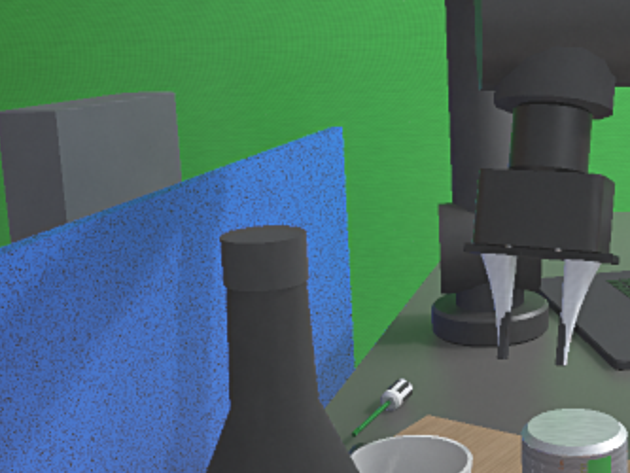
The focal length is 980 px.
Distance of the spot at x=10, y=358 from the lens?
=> I'd say 988 mm.
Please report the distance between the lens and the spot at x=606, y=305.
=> Estimated at 1207 mm.
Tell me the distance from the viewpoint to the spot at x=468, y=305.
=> That's 1155 mm.
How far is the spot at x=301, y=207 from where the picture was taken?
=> I'd estimate 1761 mm.
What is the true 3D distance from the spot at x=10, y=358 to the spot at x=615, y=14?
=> It's about 660 mm.
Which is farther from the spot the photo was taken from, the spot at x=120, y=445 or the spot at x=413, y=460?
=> The spot at x=120, y=445 lies farther out.
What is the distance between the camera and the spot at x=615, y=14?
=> Its depth is about 605 mm.
